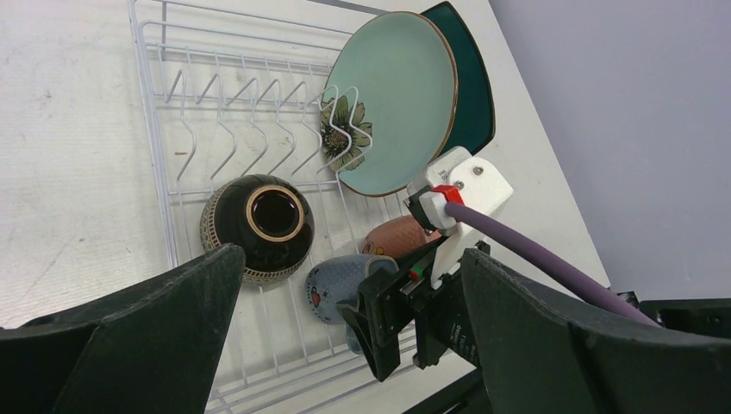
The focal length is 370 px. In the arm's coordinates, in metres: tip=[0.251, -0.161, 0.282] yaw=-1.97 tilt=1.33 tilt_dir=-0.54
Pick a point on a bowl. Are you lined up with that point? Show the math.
Bowl: at (257, 213)
Going straight down, the gripper lands at: (220, 320)
Error right in the picture ≈ 0.001 m
Error up in the picture ≈ 0.082 m
Picture right, in the arm's axes = (cos(yaw), sin(yaw)) = (cos(-1.97), sin(-1.97)) = (-0.389, -0.921)
Picture up, in the arm's axes = (-sin(yaw), cos(yaw)) = (0.921, -0.389)
Move = error right × picture right + error up × picture up = 0.001 × (-0.389, -0.921) + 0.082 × (0.921, -0.389) = (0.075, -0.033) m
Goal = tip + move = (0.251, -0.161) + (0.075, -0.033) = (0.326, -0.194) m
Length of the move = √(0.075² + (-0.033)²) = 0.082 m
Lined up (within 0.02 m)? 0.082 ≥ 0.02, so no
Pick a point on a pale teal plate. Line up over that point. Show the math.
Pale teal plate: at (394, 62)
Going straight down, the gripper lands at: (220, 320)
Error right in the picture ≈ 0.112 m
Error up in the picture ≈ 0.263 m
Picture right, in the arm's axes = (cos(yaw), sin(yaw)) = (cos(-1.97), sin(-1.97)) = (-0.389, -0.921)
Picture up, in the arm's axes = (-sin(yaw), cos(yaw)) = (0.921, -0.389)
Move = error right × picture right + error up × picture up = 0.112 × (-0.389, -0.921) + 0.263 × (0.921, -0.389) = (0.199, -0.205) m
Goal = tip + move = (0.251, -0.161) + (0.199, -0.205) = (0.450, -0.366) m
Length of the move = √(0.199² + (-0.205)²) = 0.286 m
Lined up to begin with (within 0.02 m)? 0.286 ≥ 0.02, so no
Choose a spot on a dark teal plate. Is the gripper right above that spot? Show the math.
Dark teal plate: at (473, 128)
Going straight down, the gripper lands at: (220, 320)
Error right in the picture ≈ 0.183 m
Error up in the picture ≈ 0.181 m
Picture right, in the arm's axes = (cos(yaw), sin(yaw)) = (cos(-1.97), sin(-1.97)) = (-0.389, -0.921)
Picture up, in the arm's axes = (-sin(yaw), cos(yaw)) = (0.921, -0.389)
Move = error right × picture right + error up × picture up = 0.183 × (-0.389, -0.921) + 0.181 × (0.921, -0.389) = (0.096, -0.239) m
Goal = tip + move = (0.251, -0.161) + (0.096, -0.239) = (0.347, -0.400) m
Length of the move = √(0.096² + (-0.239)²) = 0.258 m
Lined up (within 0.02 m)? 0.258 ≥ 0.02, so no
